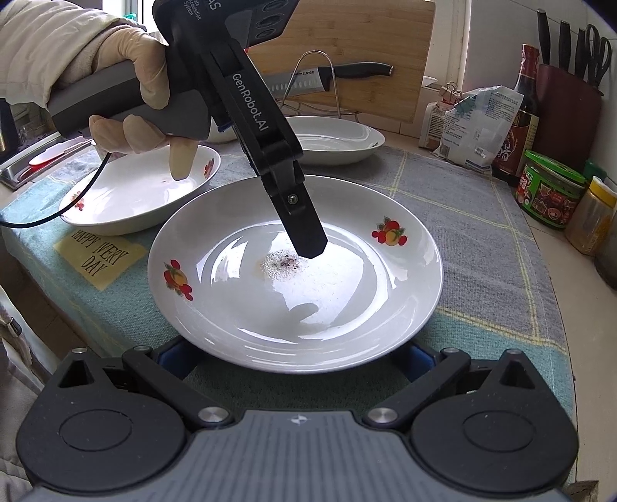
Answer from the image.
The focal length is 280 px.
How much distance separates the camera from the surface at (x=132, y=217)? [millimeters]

Looks like 187 millimeters.

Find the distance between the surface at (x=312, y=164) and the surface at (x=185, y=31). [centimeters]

That's roughly 23.2 centimeters.

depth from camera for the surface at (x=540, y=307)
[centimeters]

Close to 16.9 centimeters.

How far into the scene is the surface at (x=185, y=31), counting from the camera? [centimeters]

Looks like 10.5 centimeters.

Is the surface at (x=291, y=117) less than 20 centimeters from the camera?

No.

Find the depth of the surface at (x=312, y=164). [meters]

The depth is 0.325 meters.

